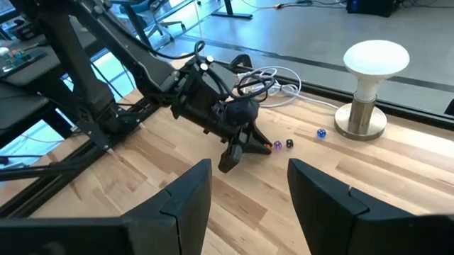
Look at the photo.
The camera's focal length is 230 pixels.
(1) Does the end effector need a leftward or rightward shift to align with the purple die near (278, 145)? Tell me briefly.
Solution: Right for the purple die near (278, 145).
(2) the depth at the blue die near (320, 132) in cm? Tell me briefly.
Solution: 49.4 cm from the camera.
(3) What is the lateral distance, with direction, from the gripper tips to the blue die near (320, 132) in cm? Tell me briefly.
Solution: Estimate: 17.9 cm right.
